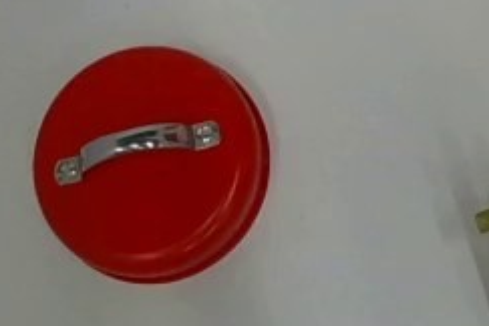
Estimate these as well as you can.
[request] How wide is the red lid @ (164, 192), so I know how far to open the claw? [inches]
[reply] 4.1in
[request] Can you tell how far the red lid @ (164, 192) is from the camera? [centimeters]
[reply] 34.3cm
